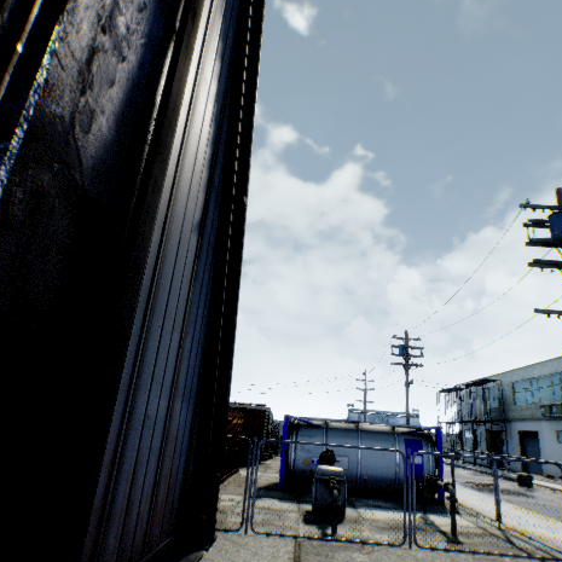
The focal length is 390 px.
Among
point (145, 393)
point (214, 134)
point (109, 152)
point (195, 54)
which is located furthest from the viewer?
point (214, 134)

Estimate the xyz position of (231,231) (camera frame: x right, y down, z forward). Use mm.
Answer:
(-946, -947, 7622)

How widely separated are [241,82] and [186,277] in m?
4.64

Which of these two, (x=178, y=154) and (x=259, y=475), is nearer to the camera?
(x=178, y=154)

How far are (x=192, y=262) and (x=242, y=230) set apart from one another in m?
2.05

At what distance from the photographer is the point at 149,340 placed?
14.3 feet

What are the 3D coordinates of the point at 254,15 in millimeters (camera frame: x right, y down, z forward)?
(-526, -5468, 8235)

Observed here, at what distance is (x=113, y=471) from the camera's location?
3.70m

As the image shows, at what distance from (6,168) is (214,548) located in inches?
262

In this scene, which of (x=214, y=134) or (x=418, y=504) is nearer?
(x=214, y=134)

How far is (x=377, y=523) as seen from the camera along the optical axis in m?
11.0

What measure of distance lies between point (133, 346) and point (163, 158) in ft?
6.29

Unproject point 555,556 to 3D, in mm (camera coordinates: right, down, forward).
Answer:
(6722, 6755, 8891)

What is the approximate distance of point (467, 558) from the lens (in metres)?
6.61

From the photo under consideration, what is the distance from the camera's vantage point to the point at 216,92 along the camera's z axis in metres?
6.50

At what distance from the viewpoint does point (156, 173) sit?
12.6 feet

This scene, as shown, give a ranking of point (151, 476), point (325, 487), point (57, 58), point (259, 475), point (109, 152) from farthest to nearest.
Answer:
point (259, 475), point (325, 487), point (151, 476), point (109, 152), point (57, 58)

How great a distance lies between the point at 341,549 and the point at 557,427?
114ft

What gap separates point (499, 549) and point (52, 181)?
1211 centimetres

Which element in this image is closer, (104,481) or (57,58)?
(57,58)

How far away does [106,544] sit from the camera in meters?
3.66

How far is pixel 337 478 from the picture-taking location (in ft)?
38.8

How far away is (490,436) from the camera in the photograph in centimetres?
4167
